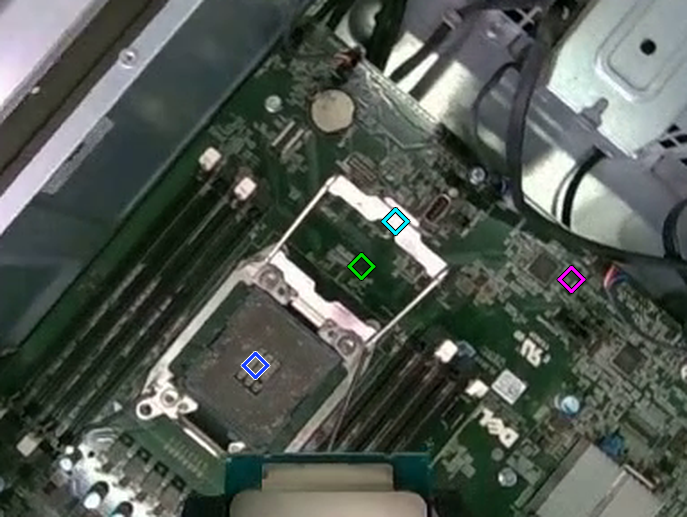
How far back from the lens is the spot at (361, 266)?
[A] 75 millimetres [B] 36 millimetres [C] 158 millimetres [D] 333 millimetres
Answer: D
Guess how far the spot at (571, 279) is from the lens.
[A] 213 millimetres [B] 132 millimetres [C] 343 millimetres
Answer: C
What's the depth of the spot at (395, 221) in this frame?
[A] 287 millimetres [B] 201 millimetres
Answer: A
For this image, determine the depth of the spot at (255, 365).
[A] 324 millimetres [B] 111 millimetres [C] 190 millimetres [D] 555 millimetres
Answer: A
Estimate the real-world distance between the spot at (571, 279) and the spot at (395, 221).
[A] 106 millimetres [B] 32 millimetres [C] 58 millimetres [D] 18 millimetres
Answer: A
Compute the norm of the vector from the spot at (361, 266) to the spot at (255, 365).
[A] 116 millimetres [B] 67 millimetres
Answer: B
